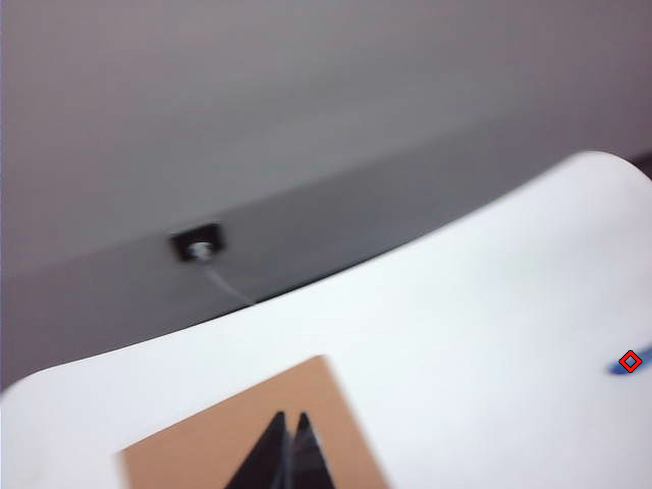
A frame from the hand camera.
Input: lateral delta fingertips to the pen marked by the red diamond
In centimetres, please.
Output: 27.7 right
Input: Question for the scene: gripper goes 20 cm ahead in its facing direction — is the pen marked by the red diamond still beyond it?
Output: yes
